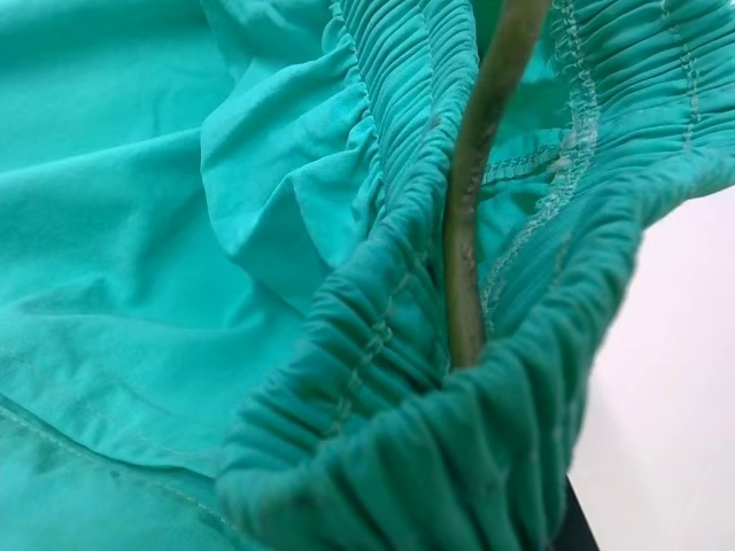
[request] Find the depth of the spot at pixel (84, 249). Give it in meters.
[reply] 0.139 m.
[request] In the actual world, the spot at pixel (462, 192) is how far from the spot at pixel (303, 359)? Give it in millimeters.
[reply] 40 mm.
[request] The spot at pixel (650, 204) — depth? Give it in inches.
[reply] 3.0 in.
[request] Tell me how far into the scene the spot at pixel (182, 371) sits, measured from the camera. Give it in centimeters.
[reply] 12.8 cm.
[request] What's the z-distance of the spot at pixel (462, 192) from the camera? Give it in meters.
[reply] 0.080 m.
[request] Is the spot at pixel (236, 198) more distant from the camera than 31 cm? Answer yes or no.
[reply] No.
